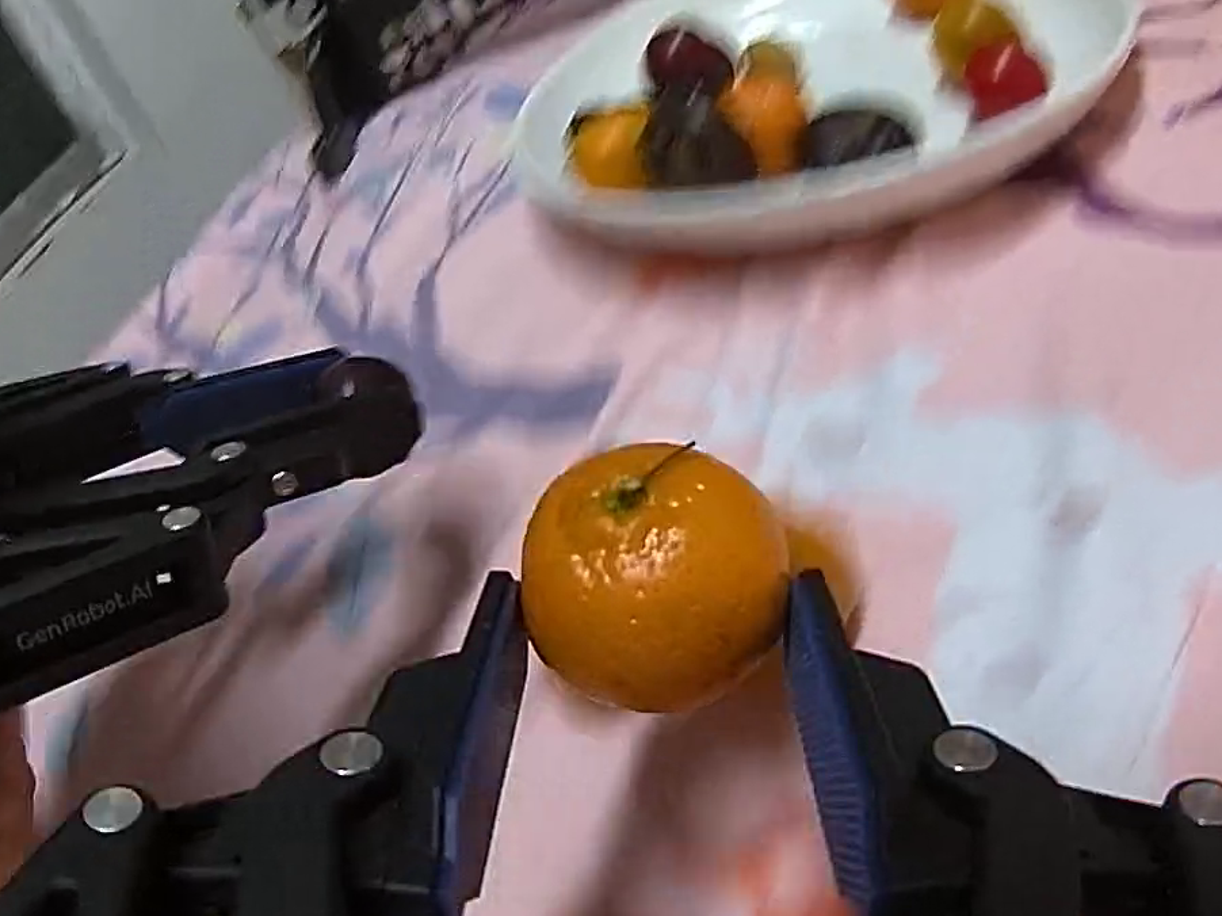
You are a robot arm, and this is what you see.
Operator: Which way should the red tomato @ 1000,76 slide to get closer to the centre of the photo, left or right?
Robot: left
Operator: Moving the red tomato @ 1000,76 which way, right or left, would make it less off-centre in the picture?
Robot: left
Operator: Moving the red tomato @ 1000,76 and the orange fruit @ 655,553 only sideways so that one eclipses the other as seen from the camera, which gets eclipsed, the red tomato @ 1000,76 or the orange fruit @ 655,553?
Robot: the red tomato
Operator: A horizontal line sweeps up the photo from the bottom edge. Which of the orange fruit @ 655,553 or the red tomato @ 1000,76 does it touch first?
Robot: the orange fruit
